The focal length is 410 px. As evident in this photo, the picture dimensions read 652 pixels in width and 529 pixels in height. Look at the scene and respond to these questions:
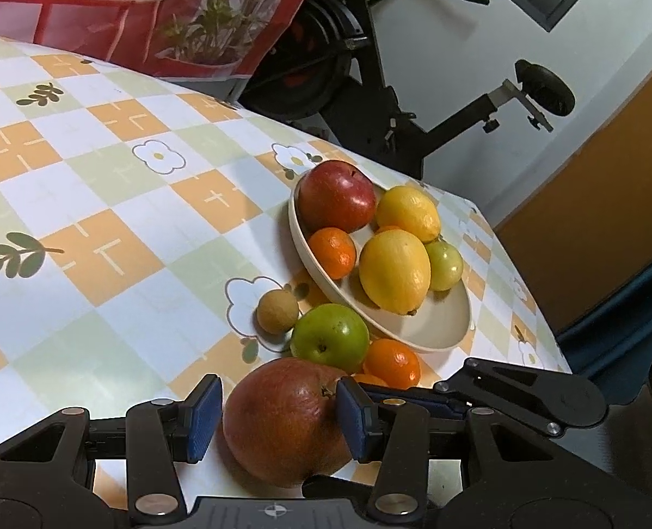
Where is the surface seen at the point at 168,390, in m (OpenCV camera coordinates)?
(-0.076, 0.061, 0.178)

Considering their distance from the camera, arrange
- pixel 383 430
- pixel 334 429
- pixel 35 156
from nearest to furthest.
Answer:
pixel 383 430 → pixel 334 429 → pixel 35 156

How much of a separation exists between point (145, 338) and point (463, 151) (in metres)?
1.445

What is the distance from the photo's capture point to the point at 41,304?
0.529ft

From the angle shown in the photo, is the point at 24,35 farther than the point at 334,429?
Yes

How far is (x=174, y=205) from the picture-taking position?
0.260 m

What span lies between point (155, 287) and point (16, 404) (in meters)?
0.103

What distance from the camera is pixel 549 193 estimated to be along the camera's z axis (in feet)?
2.721

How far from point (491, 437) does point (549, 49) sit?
59.53 inches

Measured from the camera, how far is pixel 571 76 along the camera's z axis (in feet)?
3.649

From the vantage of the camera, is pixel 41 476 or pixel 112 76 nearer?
pixel 41 476

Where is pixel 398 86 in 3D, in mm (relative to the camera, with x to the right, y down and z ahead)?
(288, -674, 1415)

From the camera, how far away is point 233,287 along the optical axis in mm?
246

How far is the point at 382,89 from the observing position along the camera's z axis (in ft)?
3.509

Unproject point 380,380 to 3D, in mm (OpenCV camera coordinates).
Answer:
(34, 70, 236)

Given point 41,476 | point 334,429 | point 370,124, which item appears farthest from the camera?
point 370,124

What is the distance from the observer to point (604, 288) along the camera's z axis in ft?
2.650

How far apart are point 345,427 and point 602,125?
945 mm

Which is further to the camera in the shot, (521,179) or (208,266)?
(521,179)

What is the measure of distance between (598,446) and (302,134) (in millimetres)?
424

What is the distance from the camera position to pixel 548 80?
877 mm

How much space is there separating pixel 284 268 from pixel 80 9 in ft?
2.330

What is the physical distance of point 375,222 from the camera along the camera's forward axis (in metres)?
0.389
